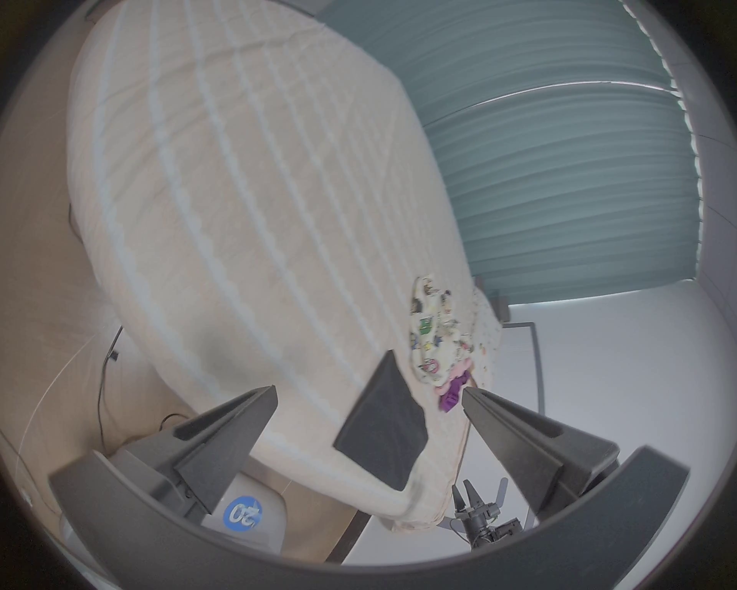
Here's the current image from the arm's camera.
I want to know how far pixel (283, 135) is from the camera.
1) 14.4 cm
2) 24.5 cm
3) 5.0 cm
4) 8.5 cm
2
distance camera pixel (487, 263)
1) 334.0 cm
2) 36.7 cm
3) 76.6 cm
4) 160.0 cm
4
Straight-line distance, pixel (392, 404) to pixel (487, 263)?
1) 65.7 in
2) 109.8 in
1
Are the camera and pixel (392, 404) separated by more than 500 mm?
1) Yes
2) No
2
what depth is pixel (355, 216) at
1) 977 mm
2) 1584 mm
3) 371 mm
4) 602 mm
3
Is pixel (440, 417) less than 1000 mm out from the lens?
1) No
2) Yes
2
